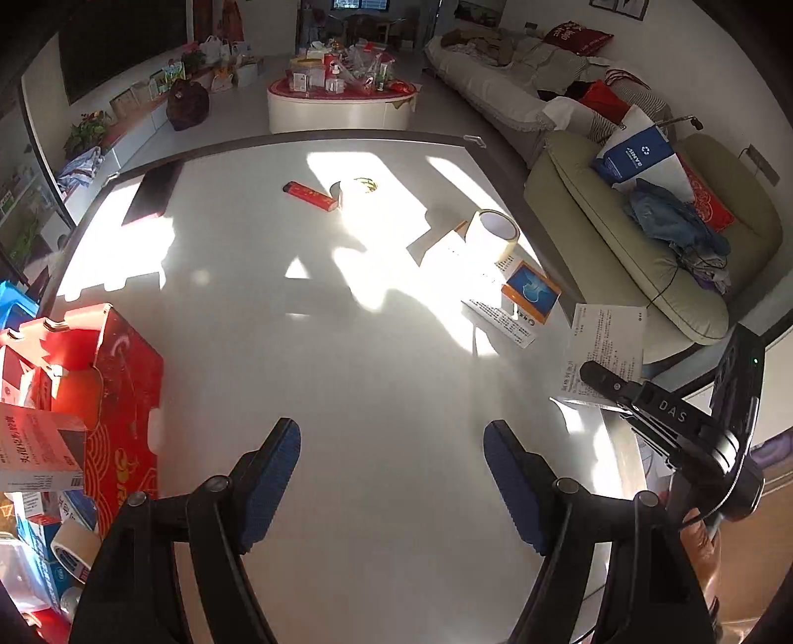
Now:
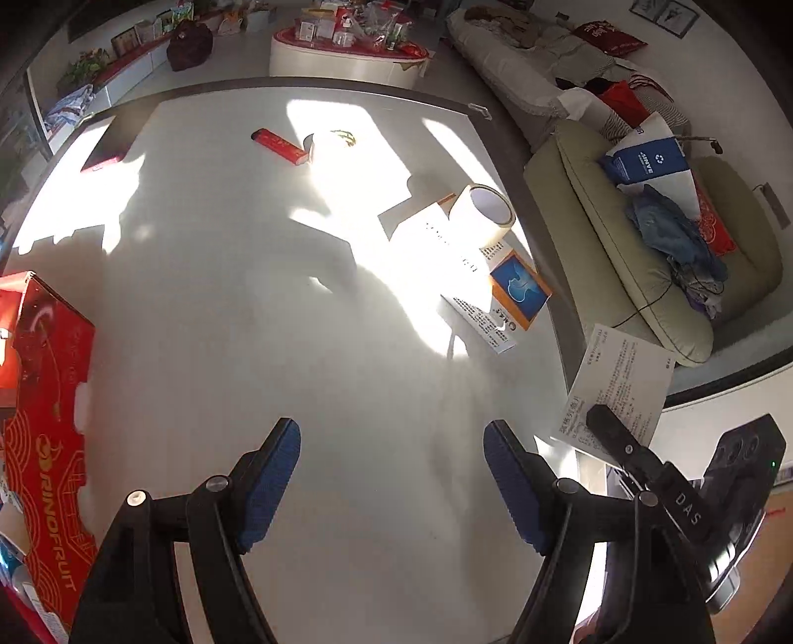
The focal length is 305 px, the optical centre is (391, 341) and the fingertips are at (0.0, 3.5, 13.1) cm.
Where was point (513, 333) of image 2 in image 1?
[533, 328]
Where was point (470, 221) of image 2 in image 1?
[483, 241]
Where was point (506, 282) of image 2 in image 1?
[521, 287]
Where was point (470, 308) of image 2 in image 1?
[494, 313]
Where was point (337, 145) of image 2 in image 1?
[361, 191]
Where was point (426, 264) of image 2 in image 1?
[453, 282]
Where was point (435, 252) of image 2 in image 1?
[458, 270]
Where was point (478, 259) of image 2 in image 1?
[495, 272]
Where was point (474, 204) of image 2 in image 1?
[484, 227]
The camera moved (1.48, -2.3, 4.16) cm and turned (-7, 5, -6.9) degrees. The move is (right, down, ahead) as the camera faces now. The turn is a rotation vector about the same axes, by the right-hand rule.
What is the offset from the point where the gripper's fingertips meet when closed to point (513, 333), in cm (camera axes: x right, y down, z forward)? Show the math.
Same point in image 1: (533, 328)
Lens distortion: small
With the camera's turn undone = (533, 328) rotated by (7, -5, 6.9) degrees = (506, 307)
Parallax in y = 307 - 333 = -26 px
Pixels from centre = 307 - 341 = -34 px
Depth = (focal length * move down - pixels from centre * move ahead) / parallax = (305 * (-2.3) - (-34) * 4.16) / (-26) = (-701.5 - (-141.44)) / (-26) = -560.06 / (-26) = 21.5 cm
Right of the camera ~ 9.2 cm
Down from the camera ~ -0.6 cm
Offset = (right, down, depth) - fingertips = (9.2, -0.6, 21.5) - (0.0, 3.5, 13.1) = (9.2, -4.1, 8.4) cm
If I closed now, would that point be between the fingertips? no
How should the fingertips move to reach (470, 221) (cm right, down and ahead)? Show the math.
Same point in image 1: (483, 241)
Lens distortion: small
With the camera's turn undone = (483, 241) rotated by (7, -5, 6.9) degrees = (472, 212)
Parallax in y = 212 - 221 = -9 px, too small to triangulate
Estimated depth ~ 21.7 cm
Right of the camera ~ 6.1 cm
Down from the camera ~ -9.3 cm
Offset = (right, down, depth) - fingertips = (6.1, -9.3, 21.7) - (0.0, 3.5, 13.1) = (6.1, -12.8, 8.6) cm
If I closed now, would that point be between the fingertips? no
